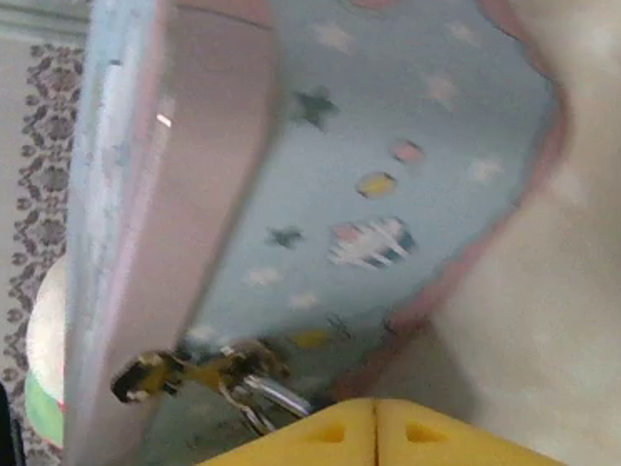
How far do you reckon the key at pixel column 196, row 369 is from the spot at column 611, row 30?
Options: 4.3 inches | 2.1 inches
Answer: 4.3 inches
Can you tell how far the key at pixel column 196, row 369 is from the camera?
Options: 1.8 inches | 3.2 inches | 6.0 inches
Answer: 6.0 inches
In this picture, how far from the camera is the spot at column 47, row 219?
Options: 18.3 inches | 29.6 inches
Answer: 29.6 inches
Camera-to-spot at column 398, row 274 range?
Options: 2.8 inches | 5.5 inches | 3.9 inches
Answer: 5.5 inches
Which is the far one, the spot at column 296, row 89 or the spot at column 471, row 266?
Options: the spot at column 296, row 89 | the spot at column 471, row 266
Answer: the spot at column 471, row 266
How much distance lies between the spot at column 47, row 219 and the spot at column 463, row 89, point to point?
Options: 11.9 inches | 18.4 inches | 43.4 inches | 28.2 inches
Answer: 28.2 inches
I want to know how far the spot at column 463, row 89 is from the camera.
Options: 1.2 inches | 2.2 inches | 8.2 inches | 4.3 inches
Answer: 4.3 inches
